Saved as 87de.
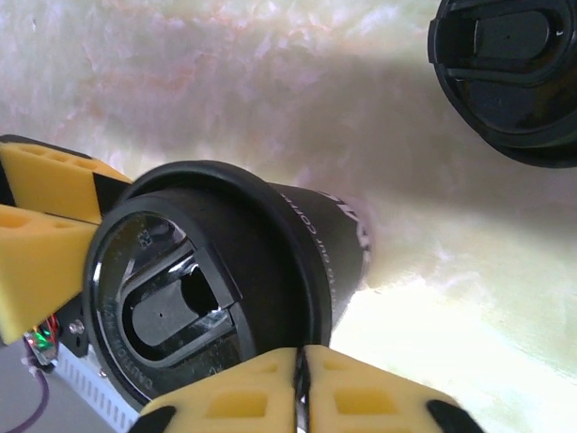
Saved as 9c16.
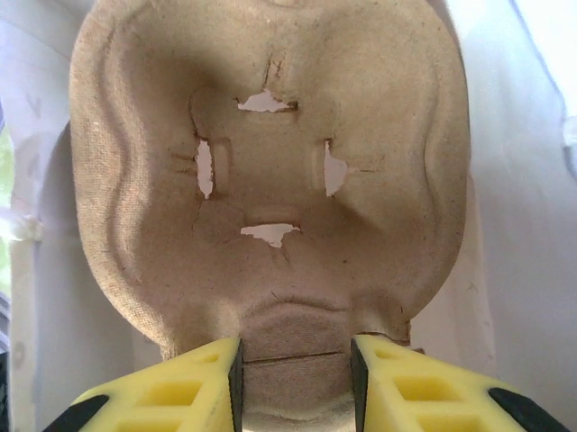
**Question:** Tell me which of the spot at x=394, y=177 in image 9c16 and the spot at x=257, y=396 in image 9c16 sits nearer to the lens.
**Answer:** the spot at x=257, y=396 in image 9c16

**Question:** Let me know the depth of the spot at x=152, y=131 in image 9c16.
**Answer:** 4.0 inches

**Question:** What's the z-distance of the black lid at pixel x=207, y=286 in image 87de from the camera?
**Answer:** 3.9 inches

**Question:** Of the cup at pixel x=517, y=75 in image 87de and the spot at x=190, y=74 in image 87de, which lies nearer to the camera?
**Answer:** the cup at pixel x=517, y=75 in image 87de

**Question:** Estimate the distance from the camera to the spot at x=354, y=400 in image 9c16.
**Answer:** 3.6 inches

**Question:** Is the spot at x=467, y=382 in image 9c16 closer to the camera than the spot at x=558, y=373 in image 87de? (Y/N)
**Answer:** Y

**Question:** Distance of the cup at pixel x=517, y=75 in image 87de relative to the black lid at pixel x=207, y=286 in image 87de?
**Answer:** 4.5 inches

